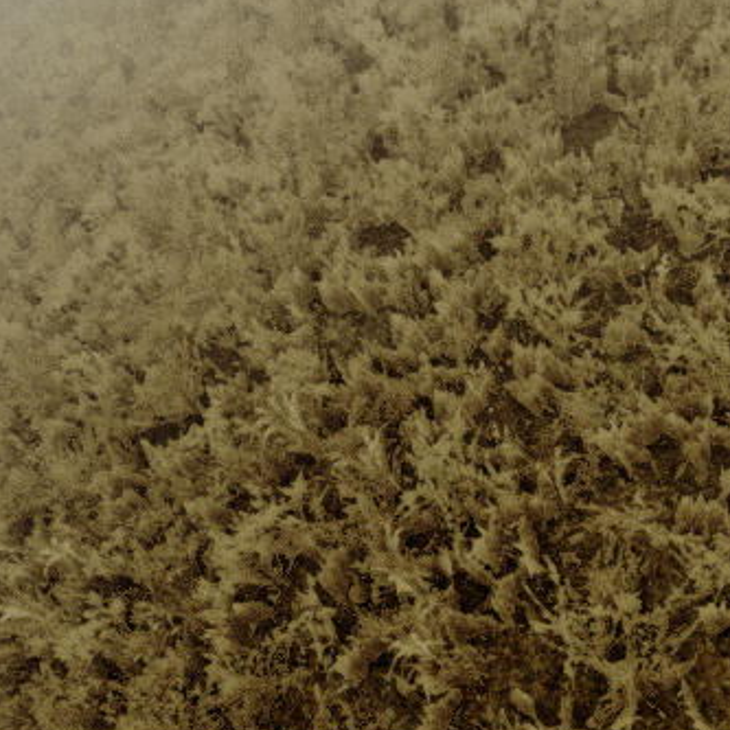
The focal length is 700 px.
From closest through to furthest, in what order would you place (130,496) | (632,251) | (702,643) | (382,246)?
(702,643) → (632,251) → (130,496) → (382,246)

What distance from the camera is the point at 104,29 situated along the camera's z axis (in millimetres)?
11228

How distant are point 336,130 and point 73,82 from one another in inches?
219

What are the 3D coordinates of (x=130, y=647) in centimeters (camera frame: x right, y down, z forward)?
(-148, 175, 427)

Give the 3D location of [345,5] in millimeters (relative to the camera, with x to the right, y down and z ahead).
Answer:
(-260, -4069, 7812)

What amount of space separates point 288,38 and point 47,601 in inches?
242

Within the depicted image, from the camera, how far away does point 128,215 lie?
7343mm

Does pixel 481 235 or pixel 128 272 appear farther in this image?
pixel 128 272

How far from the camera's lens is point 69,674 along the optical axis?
4404 millimetres

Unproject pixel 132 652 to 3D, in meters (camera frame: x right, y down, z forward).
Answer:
(-1.47, 1.79, 4.30)

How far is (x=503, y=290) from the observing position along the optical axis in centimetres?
447

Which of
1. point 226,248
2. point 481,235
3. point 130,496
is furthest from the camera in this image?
point 226,248

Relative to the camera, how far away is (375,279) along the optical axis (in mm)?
5206

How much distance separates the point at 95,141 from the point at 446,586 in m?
6.69

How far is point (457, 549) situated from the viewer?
380cm

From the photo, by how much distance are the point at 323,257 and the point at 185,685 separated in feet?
10.4

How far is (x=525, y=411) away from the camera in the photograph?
4.54m

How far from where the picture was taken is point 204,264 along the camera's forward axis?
5496 millimetres

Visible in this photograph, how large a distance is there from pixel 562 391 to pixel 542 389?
0.60 feet

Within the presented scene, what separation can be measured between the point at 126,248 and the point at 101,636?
12.9 feet

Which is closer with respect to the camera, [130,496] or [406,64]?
[130,496]

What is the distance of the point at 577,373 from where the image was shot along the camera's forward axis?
14.3ft

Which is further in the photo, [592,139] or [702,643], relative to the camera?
[592,139]
